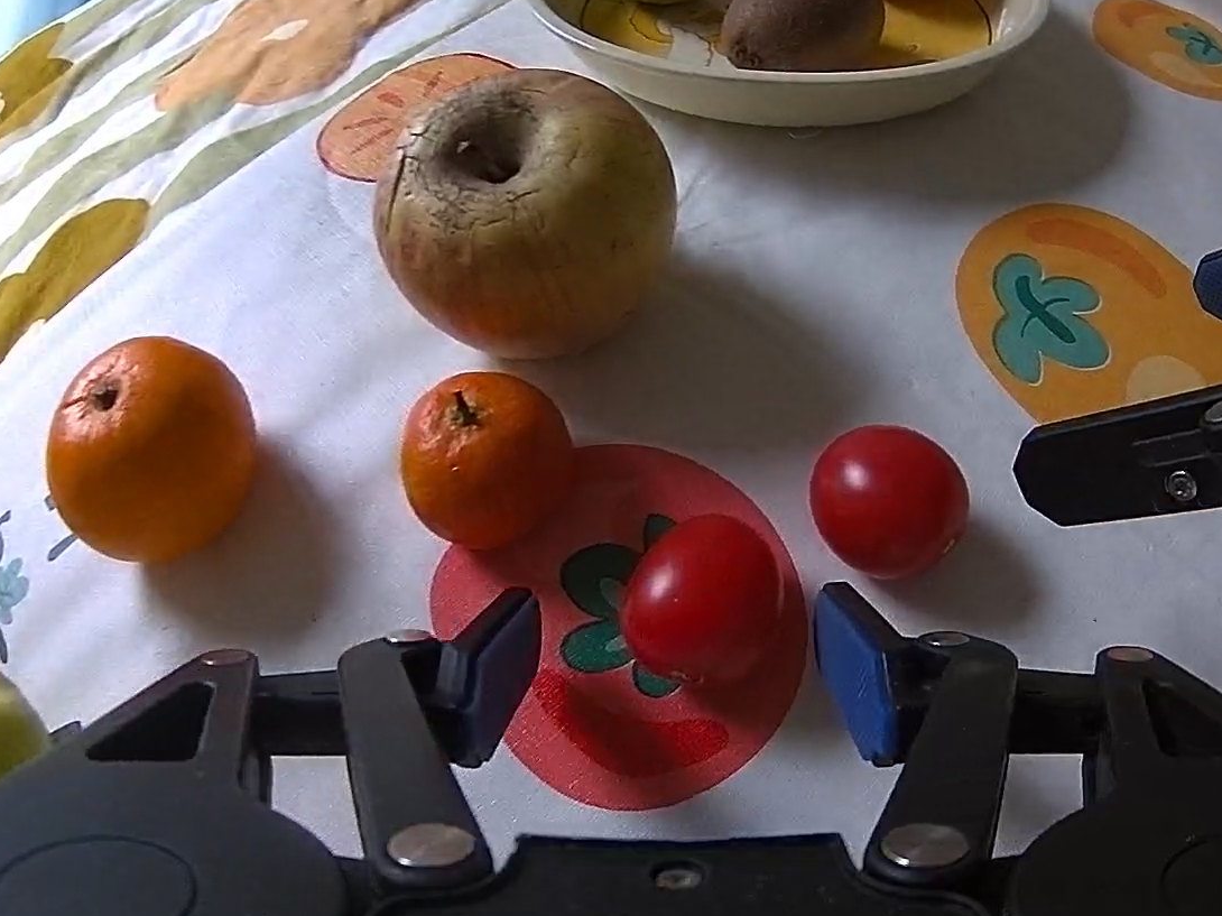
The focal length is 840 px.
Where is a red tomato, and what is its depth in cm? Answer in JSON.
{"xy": [889, 500], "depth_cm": 16.0}
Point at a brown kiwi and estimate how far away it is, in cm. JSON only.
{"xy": [802, 15], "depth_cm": 24.4}
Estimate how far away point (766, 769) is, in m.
0.153
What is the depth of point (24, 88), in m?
0.733
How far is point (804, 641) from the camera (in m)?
0.168
